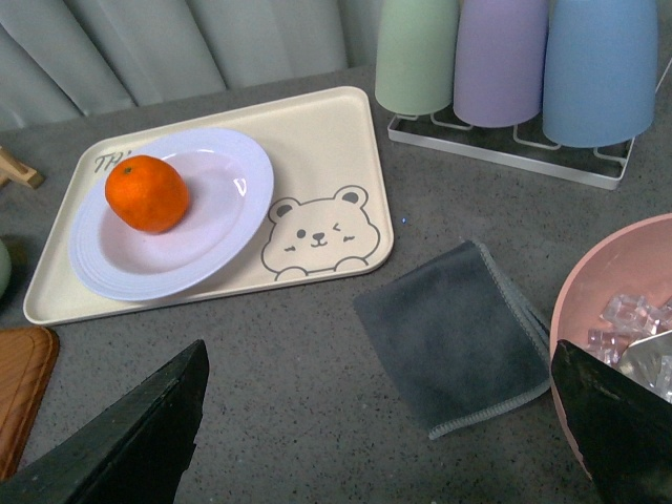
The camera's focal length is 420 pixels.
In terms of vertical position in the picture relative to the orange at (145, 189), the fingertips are further down.
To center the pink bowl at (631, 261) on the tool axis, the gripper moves 0.180 m right and 0.066 m down.
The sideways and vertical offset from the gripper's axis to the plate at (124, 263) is 0.221 m left and 0.144 m down.
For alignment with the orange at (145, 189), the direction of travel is left.
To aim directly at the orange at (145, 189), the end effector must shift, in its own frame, down.
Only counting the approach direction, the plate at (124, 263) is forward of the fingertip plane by 0.281 m.
